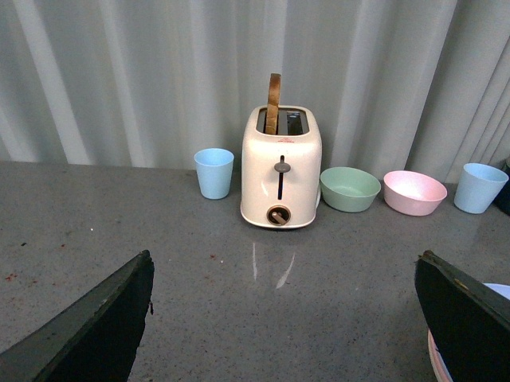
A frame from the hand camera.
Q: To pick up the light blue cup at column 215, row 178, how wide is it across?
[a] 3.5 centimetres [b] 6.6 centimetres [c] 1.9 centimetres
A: b
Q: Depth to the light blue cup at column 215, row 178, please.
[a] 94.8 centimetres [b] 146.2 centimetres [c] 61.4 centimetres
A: c
